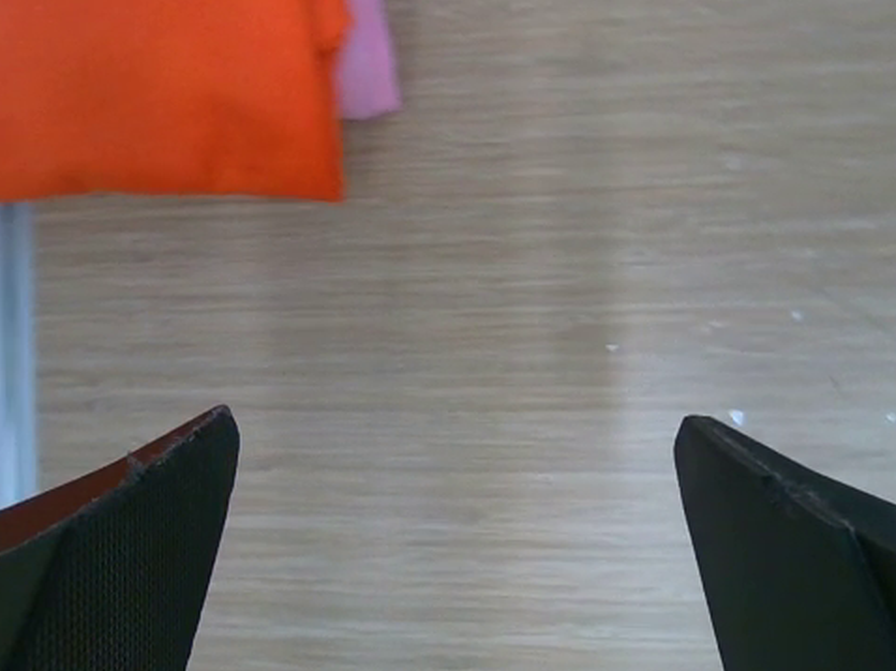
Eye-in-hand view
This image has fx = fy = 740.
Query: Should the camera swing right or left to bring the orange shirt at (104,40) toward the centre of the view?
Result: Left
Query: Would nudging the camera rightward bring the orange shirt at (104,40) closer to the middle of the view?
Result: No
